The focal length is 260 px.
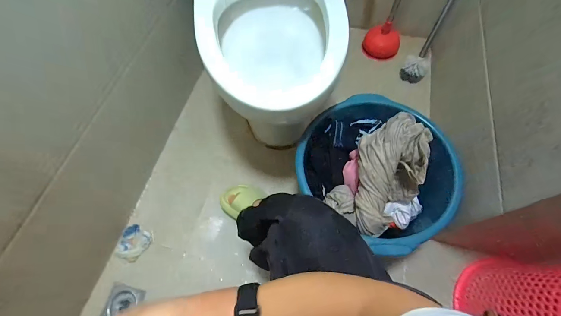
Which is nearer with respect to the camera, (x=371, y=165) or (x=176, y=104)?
(x=371, y=165)

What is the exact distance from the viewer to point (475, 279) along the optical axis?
632mm

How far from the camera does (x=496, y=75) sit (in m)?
0.57

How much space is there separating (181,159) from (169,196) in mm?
170

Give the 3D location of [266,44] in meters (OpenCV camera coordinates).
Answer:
(-0.039, -0.329, 0.746)

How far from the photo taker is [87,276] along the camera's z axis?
775mm

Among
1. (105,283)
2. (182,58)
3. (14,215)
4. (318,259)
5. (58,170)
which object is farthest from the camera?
(182,58)

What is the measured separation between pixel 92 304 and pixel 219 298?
0.63m

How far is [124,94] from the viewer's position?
86.9cm

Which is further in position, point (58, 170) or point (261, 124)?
point (261, 124)

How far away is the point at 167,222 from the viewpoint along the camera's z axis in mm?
770

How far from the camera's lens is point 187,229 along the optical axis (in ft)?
2.48

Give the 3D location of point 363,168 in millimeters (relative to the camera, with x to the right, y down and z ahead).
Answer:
(173, 22, 539)

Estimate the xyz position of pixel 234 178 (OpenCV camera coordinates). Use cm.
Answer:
(-14.9, 6.4, 82.8)

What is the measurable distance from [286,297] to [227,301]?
0.07 meters

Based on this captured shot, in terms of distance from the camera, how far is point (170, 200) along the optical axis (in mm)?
796

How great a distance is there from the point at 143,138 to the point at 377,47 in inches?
37.12

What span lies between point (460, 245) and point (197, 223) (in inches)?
28.08

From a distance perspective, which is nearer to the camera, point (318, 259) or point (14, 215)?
point (318, 259)

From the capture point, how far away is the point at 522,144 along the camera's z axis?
46.6cm

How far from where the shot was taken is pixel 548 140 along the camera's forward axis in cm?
42.3

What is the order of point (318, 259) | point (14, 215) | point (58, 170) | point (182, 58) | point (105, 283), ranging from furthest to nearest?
point (182, 58) > point (105, 283) > point (58, 170) > point (14, 215) > point (318, 259)

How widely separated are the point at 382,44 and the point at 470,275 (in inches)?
31.25
